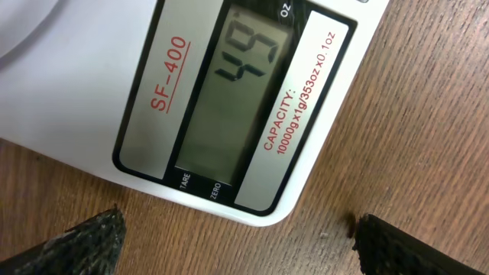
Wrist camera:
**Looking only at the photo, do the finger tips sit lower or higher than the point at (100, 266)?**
higher

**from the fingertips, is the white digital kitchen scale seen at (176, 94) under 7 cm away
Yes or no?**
yes

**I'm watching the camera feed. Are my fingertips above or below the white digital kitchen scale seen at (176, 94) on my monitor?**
below

